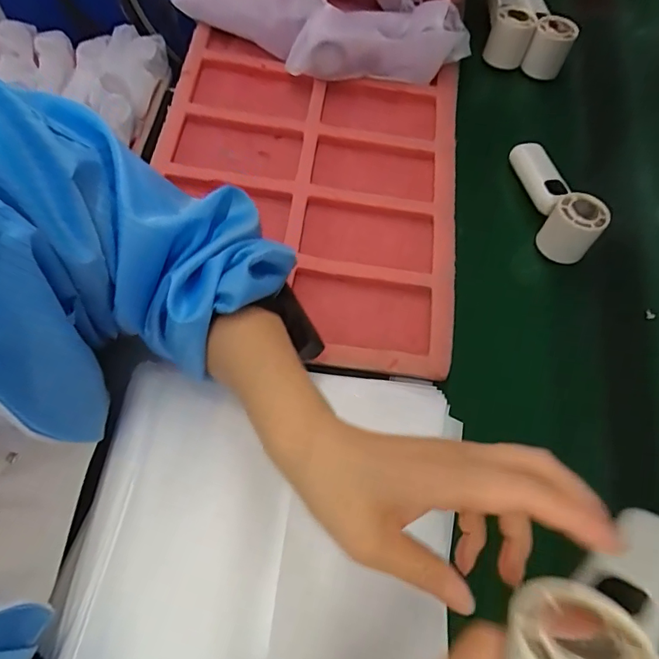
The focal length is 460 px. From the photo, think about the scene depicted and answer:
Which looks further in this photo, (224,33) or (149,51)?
(149,51)

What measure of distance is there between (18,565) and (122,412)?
0.474 ft

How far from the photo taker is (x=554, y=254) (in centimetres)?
51.0

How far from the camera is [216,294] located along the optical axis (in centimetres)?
29.8

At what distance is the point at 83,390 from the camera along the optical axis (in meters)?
0.313

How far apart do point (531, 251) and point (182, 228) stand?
447 millimetres

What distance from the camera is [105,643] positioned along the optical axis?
0.310 metres

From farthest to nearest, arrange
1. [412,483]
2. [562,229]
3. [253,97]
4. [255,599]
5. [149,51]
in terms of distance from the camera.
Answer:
[149,51]
[253,97]
[562,229]
[255,599]
[412,483]

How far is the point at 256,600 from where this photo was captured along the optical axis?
1.082 ft

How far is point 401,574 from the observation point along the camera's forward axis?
22.4 cm

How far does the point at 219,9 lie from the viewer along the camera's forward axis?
0.555m

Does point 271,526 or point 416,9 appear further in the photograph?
point 416,9

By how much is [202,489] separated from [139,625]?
0.096 m

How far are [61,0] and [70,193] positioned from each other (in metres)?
0.920

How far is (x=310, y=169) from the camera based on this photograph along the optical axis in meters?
0.522

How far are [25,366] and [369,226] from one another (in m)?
0.356

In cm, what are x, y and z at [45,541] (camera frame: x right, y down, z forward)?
(-18.0, 13.4, 29.3)

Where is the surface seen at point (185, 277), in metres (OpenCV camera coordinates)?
(-0.092, -0.033, 0.296)

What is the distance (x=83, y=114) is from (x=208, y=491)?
28.5 cm

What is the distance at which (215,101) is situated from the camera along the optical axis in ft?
1.768

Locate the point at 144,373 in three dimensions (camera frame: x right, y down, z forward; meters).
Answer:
(-0.164, 0.039, 0.410)

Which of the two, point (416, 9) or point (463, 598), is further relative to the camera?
point (416, 9)

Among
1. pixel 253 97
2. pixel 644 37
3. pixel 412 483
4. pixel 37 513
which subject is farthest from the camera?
pixel 644 37
